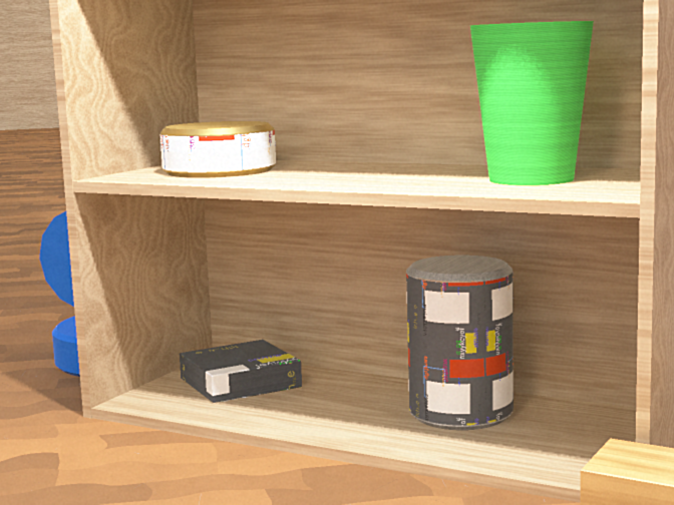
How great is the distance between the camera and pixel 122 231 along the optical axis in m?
0.840

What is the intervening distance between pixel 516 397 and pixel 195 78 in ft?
1.220

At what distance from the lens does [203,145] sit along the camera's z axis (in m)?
0.772

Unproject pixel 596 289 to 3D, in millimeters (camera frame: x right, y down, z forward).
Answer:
(186, 26, 777)

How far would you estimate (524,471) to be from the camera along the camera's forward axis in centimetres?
67.1

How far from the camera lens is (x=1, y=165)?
2.742m

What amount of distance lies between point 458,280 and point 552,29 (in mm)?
175

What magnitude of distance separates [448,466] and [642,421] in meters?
0.130

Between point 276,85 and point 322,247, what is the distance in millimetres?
136

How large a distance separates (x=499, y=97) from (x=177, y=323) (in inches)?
14.46

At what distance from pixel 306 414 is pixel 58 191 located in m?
1.512

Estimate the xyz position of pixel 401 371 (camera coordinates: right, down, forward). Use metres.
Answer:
(0.052, 0.095, 0.867)

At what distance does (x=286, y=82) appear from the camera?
2.854ft

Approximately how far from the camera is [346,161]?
85.6 centimetres

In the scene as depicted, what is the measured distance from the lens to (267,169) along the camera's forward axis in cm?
80.2

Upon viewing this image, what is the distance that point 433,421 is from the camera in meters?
0.748

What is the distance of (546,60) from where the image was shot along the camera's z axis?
0.656 m

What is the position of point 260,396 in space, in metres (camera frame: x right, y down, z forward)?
(-0.059, 0.111, 0.834)
